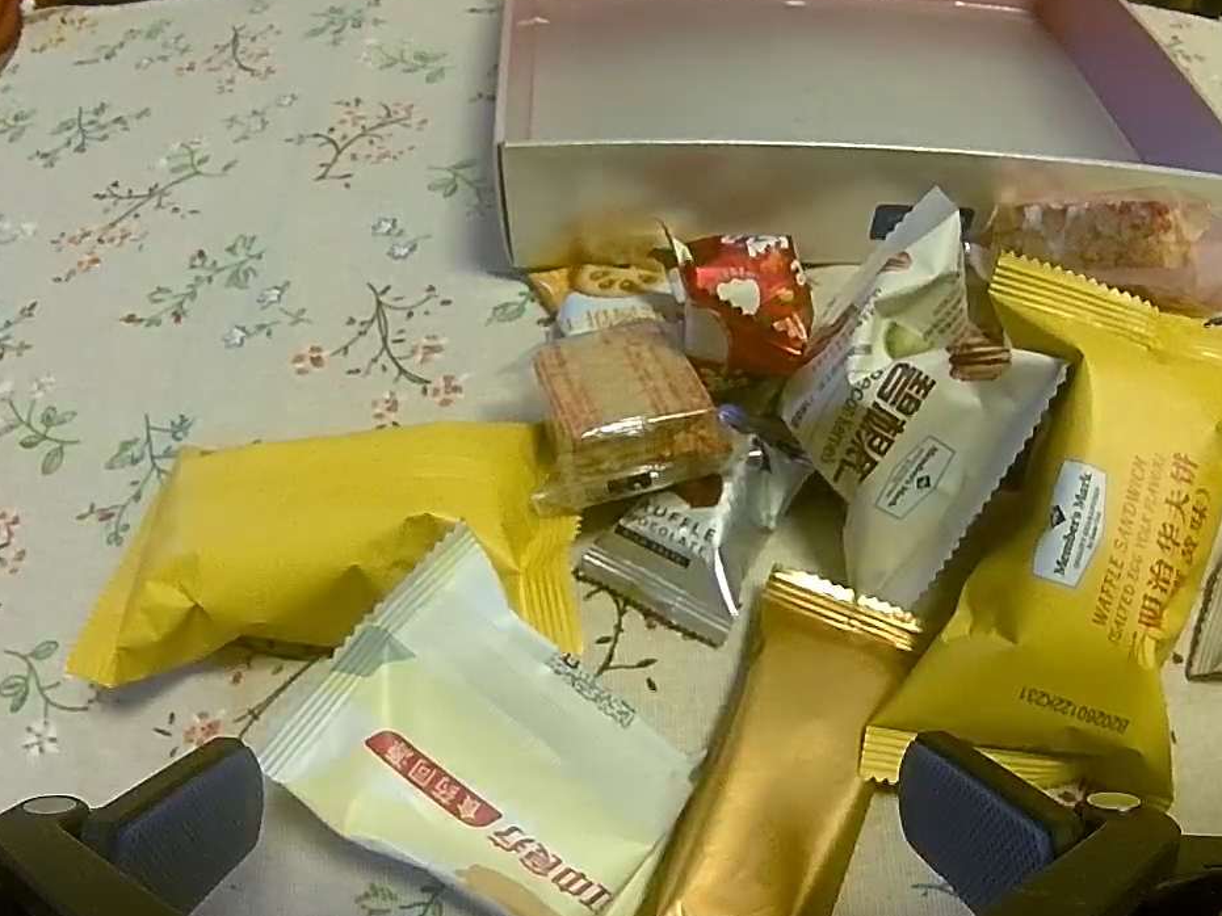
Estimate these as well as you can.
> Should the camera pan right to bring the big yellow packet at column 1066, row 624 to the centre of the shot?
Yes.
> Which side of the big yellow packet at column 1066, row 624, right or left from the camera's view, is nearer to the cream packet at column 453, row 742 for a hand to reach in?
Left.
